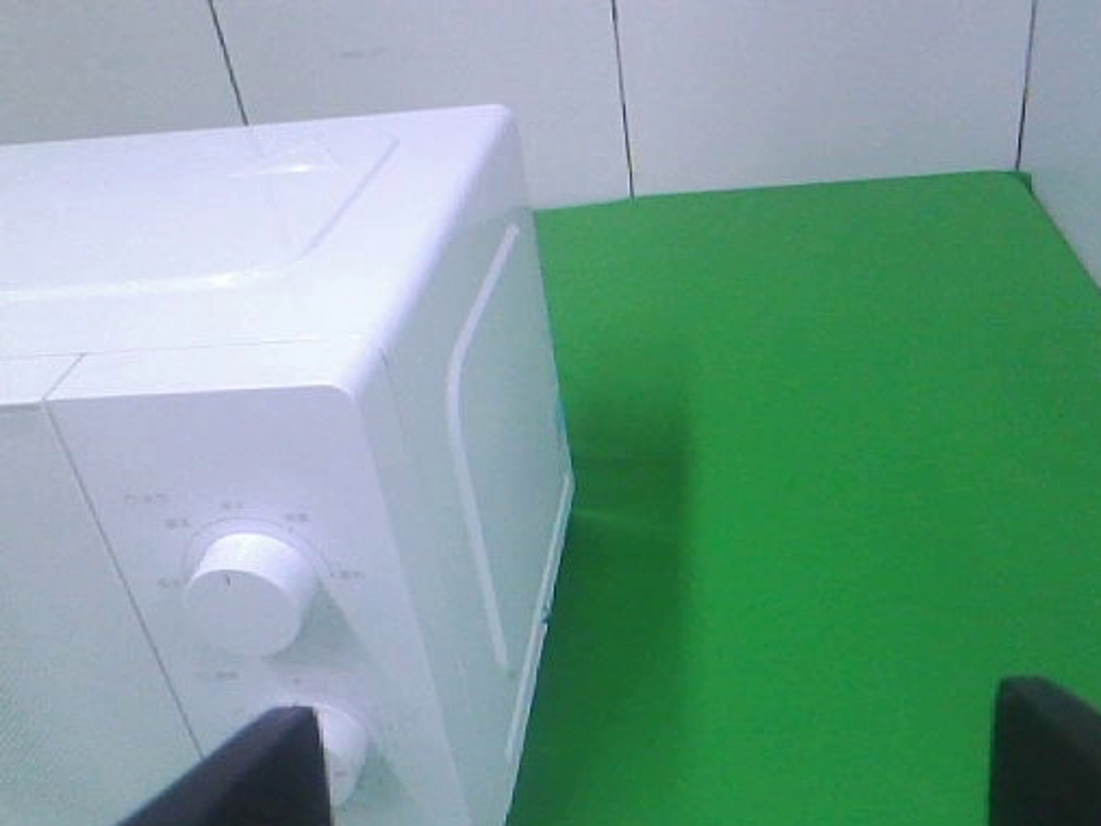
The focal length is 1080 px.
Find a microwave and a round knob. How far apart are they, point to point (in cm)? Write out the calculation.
Microwave: at (259, 457), depth ≈ 32.4 cm
Round knob: at (248, 592), depth ≈ 33.3 cm
Gap across the image ≈ 4.1 cm
Depth gap = 33.3 − 32.4 = 0.9 cm
Distance = √(gap across the image² + depth gap²) = √(4.1² + 0.9²) = 4.2 cm
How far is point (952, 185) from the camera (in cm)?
100.4
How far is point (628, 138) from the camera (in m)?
0.945
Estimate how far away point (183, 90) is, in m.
0.914
